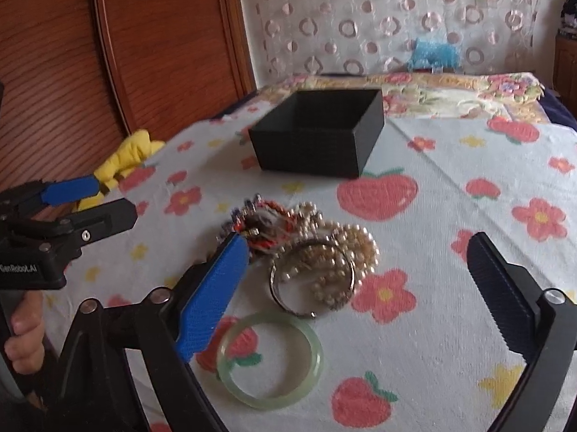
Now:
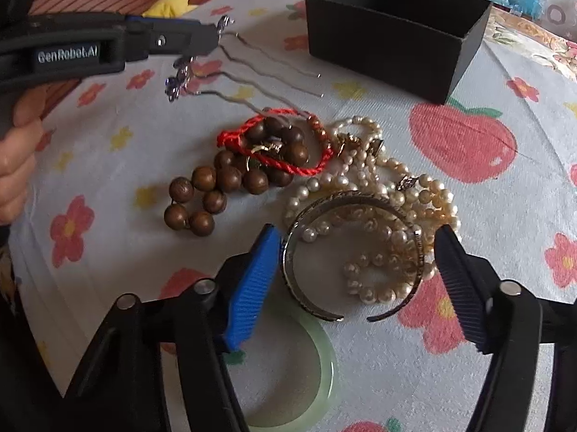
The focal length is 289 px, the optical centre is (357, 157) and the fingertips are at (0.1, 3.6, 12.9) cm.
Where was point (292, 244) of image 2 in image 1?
[276, 284]
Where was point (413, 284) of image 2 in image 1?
[353, 284]
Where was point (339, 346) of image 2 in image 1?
[320, 333]
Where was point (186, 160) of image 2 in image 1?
[196, 255]
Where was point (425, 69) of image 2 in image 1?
[338, 159]
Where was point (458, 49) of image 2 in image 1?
[353, 140]
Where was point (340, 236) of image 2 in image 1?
[305, 272]
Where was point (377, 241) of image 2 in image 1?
[328, 269]
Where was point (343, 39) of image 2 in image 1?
[279, 154]
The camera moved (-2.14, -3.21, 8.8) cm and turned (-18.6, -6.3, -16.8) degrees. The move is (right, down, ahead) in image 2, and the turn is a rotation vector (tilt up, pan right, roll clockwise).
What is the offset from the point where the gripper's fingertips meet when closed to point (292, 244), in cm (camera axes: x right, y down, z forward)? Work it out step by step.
Match in image 1: (276, 284)
Lens distortion: too large to triangulate
Depth: about 12.7 cm
Right of the camera: about -3.0 cm
Down from the camera: about 4.0 cm
From the fingertips = (right, down, depth) - fingertips = (-3.0, 4.0, 12.7) - (0.1, 3.6, 12.9) = (-3.1, 0.4, -0.2) cm
Would closing now pinch that exact spot? maybe
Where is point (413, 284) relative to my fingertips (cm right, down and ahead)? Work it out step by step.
Match in image 1: (353, 284)
Lens distortion: noticeable, but triangulation still works here
With the camera's turn undone = (353, 284) rotated by (18.6, 6.3, 16.8) degrees = (363, 183)
Shift in y = 183 - 284 = -101 px
Pixels from centre = 183 - 157 = 26 px
Depth = (focal length * move down - pixels from centre * move ahead) / shift = (289 * (-3.21) - 26 * 8.8) / (-101) = (-927.69 - 228.8) / (-101) = -1156.49 / (-101) = 11.5 cm
Right of the camera: about 2.4 cm
Down from the camera: about 5.5 cm
From the fingertips = (right, down, depth) - fingertips = (2.4, 5.5, 11.5) - (0.1, 3.6, 12.9) = (2.3, 1.9, -1.4) cm
Would closing now pinch that exact spot? maybe
